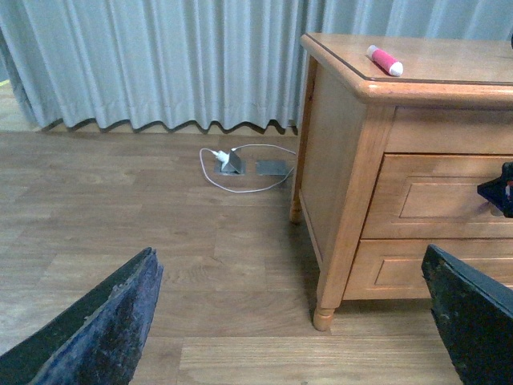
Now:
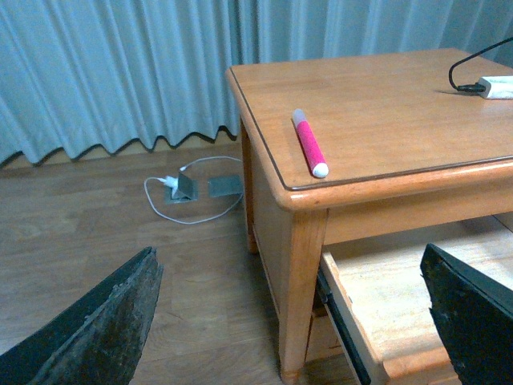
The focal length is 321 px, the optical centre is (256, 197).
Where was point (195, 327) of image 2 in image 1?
[234, 272]
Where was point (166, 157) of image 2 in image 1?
[218, 139]
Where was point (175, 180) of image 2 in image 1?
[227, 155]
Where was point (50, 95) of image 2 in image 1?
[128, 68]
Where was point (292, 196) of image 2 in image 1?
[369, 86]
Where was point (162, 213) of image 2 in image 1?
[212, 180]
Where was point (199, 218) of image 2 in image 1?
[245, 189]
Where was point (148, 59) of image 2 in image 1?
[218, 47]
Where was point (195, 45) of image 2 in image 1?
[262, 38]
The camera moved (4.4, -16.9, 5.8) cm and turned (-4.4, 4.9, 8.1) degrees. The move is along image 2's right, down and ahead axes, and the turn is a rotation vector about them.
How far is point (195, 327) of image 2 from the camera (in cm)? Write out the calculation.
Same point in image 1: (234, 272)
Lens distortion: small
Without the rotation = (234, 272) rotated by (4.4, -4.9, -8.1) degrees = (216, 251)
Shift in y = 251 - 327 = -76 px
Pixels from centre = 251 - 197 = 54 px
Depth = (focal length * move down - pixels from centre * move ahead) / shift = (321 * (-16.9) - 54 * 5.8) / (-76) = (-5424.9 - 313.2) / (-76) = -5738.1 / (-76) = 75.5 cm
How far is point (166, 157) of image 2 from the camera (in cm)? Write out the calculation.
Same point in image 1: (218, 139)
Lens distortion: small
Without the rotation = (218, 139) rotated by (4.4, -4.9, -8.1) degrees = (179, 120)
Shift in y = 120 - 157 = -37 px
Pixels from centre = 120 - 197 = -77 px
Depth = (focal length * move down - pixels from centre * move ahead) / shift = (321 * (-16.9) - (-77) * 5.8) / (-37) = (-5424.9 - (-446.6)) / (-37) = -4978.3 / (-37) = 134.5 cm
